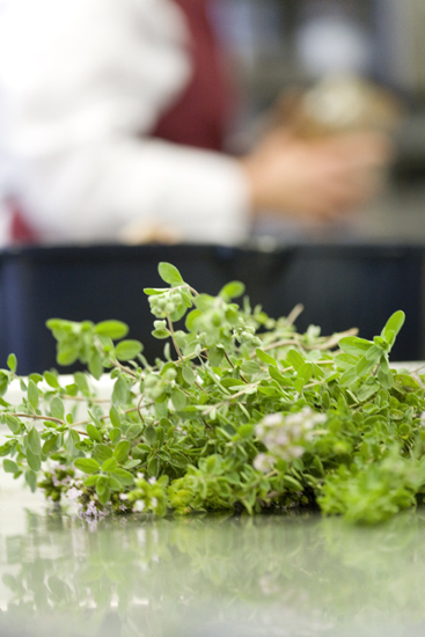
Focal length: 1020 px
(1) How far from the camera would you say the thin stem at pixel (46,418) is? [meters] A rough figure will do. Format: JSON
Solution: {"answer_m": 0.43}
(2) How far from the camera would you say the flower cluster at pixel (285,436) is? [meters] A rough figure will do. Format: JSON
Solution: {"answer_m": 0.40}
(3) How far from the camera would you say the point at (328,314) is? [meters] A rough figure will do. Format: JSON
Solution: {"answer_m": 0.59}
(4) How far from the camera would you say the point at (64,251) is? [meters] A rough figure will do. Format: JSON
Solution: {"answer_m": 0.55}
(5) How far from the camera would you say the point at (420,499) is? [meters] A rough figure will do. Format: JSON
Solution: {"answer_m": 0.44}
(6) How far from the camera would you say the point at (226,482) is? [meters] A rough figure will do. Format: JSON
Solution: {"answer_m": 0.42}
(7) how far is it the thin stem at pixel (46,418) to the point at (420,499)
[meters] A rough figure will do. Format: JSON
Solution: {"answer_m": 0.16}
